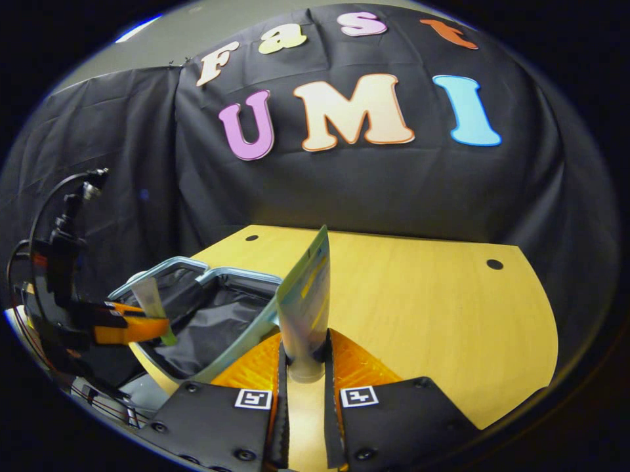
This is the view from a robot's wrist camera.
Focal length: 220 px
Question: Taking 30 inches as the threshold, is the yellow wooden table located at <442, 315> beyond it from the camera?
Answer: Nope

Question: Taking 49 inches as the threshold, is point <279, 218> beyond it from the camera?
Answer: Nope

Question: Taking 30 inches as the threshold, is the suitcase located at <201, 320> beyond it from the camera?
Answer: Nope

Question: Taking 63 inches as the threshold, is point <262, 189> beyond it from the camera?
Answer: Nope

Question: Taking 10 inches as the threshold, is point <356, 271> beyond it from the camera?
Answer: Yep

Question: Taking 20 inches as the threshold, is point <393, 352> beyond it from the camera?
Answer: Nope

